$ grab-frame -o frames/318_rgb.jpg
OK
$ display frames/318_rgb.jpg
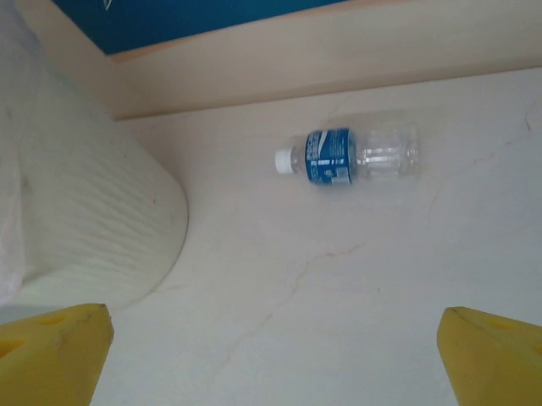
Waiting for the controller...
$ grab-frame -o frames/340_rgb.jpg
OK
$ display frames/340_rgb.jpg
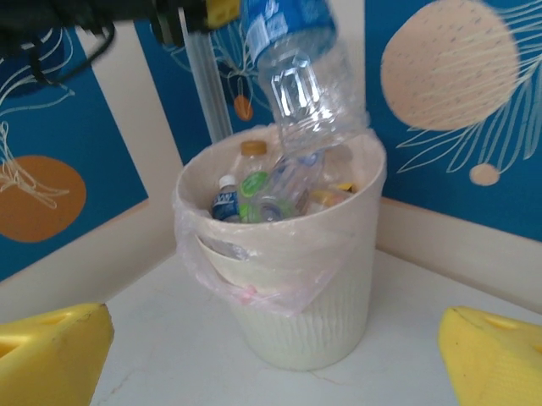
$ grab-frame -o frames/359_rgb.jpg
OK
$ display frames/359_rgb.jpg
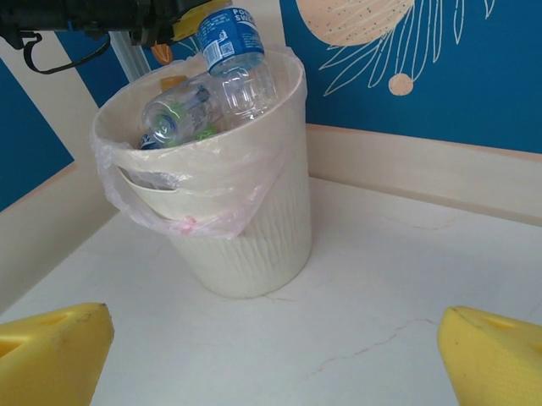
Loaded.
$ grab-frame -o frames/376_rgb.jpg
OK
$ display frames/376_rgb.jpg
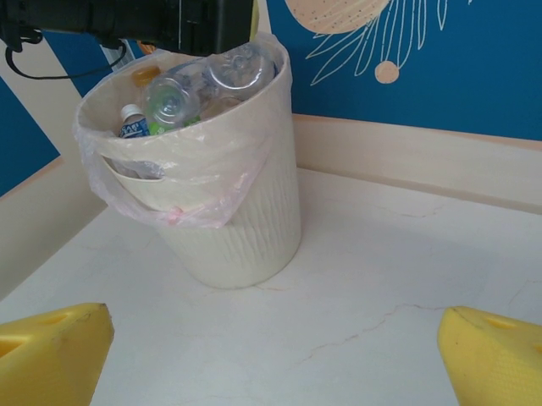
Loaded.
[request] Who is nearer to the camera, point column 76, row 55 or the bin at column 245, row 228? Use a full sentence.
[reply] Out of point column 76, row 55 and the bin at column 245, row 228, closest to the camera is the bin at column 245, row 228.
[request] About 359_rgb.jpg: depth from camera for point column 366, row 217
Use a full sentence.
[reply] The distance from the camera to point column 366, row 217 is 60.1 centimeters.
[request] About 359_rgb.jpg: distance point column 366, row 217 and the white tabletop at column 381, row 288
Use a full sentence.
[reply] The straight-line distance between point column 366, row 217 and the white tabletop at column 381, row 288 is 14.6 centimeters.
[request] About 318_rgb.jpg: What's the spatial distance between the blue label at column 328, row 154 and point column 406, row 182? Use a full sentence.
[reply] From the blue label at column 328, row 154 to point column 406, row 182 it is 9.9 centimeters.
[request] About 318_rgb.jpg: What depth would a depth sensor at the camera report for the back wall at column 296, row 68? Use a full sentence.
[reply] The range from the camera to the back wall at column 296, row 68 is 44.0 centimeters.
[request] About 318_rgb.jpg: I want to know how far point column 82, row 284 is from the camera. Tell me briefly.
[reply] The depth at point column 82, row 284 is 33.5 centimeters.
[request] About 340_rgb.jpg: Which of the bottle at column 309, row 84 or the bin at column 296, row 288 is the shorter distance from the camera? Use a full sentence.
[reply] Of the bottle at column 309, row 84 and the bin at column 296, row 288, the one in front from the camera's view is the bottle.
